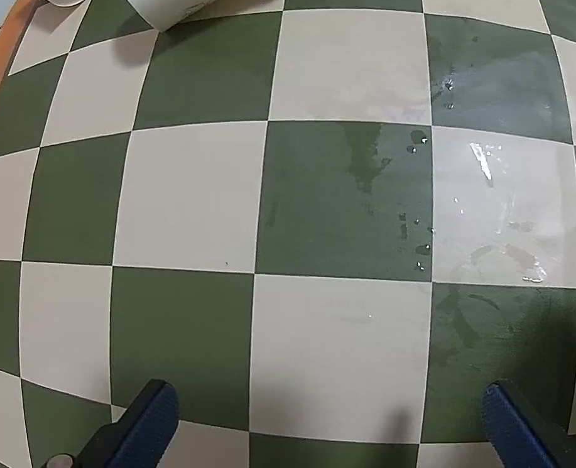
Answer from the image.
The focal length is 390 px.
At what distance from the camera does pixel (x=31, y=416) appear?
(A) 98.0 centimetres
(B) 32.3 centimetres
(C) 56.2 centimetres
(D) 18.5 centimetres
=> D
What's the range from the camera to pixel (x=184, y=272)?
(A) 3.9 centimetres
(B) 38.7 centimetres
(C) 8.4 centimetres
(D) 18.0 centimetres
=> D
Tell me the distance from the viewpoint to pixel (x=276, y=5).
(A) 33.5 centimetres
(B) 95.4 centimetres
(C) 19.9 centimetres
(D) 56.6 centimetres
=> C
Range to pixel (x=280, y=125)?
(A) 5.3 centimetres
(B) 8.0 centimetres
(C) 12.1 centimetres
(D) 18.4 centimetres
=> D
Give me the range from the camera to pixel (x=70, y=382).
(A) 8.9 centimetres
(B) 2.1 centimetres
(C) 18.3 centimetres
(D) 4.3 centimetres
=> C
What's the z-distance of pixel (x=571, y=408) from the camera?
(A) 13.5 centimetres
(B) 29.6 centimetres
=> A
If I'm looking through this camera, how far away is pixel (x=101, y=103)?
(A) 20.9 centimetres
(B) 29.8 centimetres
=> A
